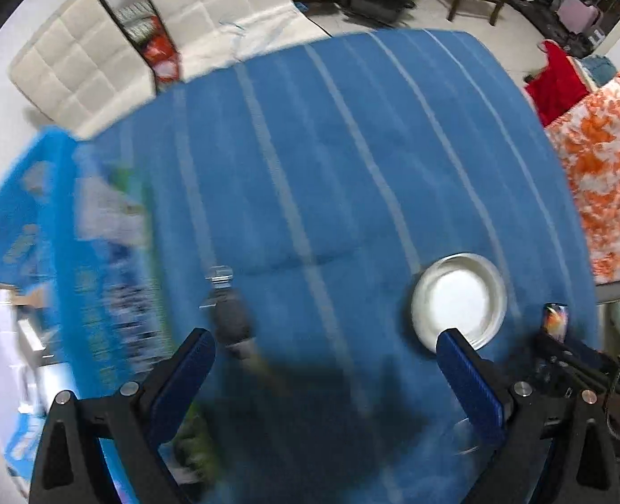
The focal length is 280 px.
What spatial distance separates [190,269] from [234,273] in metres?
0.037

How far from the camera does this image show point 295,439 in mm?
167

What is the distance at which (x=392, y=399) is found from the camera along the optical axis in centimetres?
16.6

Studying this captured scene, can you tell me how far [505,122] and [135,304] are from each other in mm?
332

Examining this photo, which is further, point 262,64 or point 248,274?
point 262,64

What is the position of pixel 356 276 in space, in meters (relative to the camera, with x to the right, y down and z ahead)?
(0.031, 0.016, 0.181)

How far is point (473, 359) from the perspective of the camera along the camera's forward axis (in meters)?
0.080

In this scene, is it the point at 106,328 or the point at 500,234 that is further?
the point at 500,234

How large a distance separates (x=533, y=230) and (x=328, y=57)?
9.41 inches

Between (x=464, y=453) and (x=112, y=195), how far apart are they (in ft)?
1.063

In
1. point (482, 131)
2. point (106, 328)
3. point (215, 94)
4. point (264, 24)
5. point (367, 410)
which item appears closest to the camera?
point (106, 328)

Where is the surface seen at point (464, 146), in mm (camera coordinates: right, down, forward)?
(125, -86, 187)

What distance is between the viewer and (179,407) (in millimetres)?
77

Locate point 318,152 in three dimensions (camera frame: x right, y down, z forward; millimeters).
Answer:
(6, -74, 196)

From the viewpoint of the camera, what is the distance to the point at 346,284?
181 mm

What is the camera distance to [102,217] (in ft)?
0.433

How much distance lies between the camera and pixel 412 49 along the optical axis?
0.671 feet

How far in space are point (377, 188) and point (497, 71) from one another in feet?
0.697

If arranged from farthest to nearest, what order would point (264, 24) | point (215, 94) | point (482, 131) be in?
1. point (264, 24)
2. point (215, 94)
3. point (482, 131)

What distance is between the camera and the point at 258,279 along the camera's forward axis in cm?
18.6

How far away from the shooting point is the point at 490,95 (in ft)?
0.629

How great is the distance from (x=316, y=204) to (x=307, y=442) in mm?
175

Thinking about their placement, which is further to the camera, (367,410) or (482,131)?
(482,131)
